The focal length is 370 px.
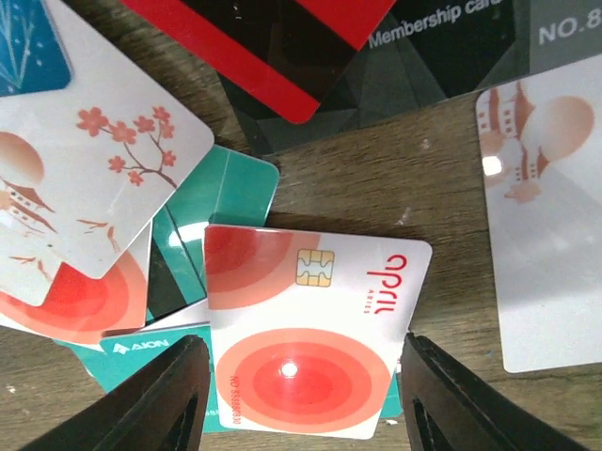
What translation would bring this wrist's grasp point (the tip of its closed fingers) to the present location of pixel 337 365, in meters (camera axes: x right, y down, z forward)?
(0.010, 0.007, 0.013)

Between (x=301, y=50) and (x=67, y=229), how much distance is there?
0.069m

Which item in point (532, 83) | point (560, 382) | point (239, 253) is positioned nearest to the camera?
point (532, 83)

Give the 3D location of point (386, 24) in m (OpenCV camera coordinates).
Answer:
(0.015, -0.034, 0.062)

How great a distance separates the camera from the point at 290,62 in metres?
0.064

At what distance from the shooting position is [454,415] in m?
0.068

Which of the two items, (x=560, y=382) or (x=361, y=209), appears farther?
(x=560, y=382)

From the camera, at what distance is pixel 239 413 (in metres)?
0.126

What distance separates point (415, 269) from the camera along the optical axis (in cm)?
8.8

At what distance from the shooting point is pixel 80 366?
0.418 feet

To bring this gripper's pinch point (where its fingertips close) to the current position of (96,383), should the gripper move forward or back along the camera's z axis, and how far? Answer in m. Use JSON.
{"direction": "forward", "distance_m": 0.037}

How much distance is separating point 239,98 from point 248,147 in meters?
0.010

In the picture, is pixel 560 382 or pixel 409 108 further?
pixel 560 382

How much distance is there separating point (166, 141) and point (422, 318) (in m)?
0.079

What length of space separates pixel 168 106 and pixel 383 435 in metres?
0.132

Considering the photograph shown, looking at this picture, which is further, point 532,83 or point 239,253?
point 239,253

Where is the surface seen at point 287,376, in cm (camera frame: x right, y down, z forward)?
(-0.4, 4.6, 11.3)

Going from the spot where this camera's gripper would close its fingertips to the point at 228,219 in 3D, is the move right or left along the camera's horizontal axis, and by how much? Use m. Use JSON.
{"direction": "left", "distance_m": 0.018}

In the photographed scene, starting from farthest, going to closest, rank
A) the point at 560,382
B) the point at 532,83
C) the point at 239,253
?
1. the point at 560,382
2. the point at 239,253
3. the point at 532,83

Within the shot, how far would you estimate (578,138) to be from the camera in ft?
0.230

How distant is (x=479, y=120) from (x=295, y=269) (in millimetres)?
51

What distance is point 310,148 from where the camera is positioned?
7.7cm

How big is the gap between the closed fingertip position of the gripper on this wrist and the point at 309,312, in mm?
12

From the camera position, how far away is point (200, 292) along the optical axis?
0.325 ft

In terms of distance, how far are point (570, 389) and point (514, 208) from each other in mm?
72

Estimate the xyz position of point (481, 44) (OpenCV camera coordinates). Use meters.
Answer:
(0.031, -0.031, 0.063)

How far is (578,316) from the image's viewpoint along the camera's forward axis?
0.310 feet
